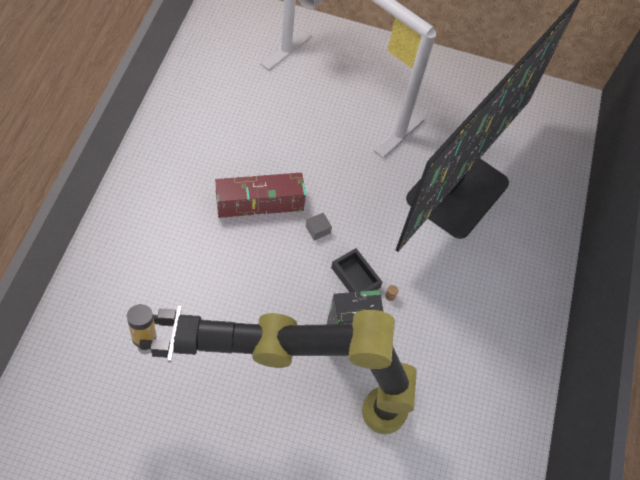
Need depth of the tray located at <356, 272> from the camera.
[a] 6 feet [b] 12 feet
a
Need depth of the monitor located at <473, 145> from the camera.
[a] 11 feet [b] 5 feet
b
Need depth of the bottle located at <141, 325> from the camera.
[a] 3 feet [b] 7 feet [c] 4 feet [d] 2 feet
c
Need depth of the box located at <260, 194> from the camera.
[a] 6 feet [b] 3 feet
a
